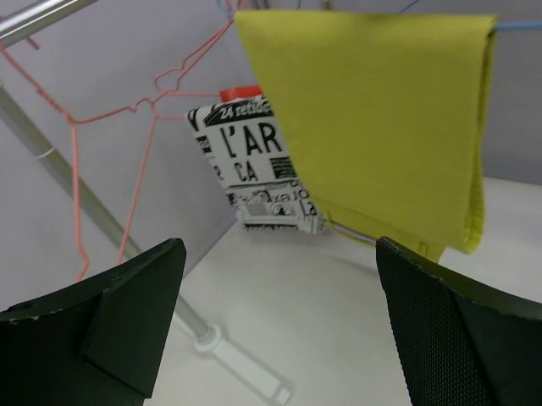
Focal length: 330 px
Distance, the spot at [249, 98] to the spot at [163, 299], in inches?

My estimate is 16.8 in.

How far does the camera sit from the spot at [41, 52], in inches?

Its depth is about 19.3 in.

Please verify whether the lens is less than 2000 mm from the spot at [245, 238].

Yes.

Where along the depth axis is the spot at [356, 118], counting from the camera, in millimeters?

That's 320 mm.

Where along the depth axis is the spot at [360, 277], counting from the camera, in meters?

Roughly 0.606 m.

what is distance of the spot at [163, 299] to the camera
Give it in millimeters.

Maybe 125 mm.

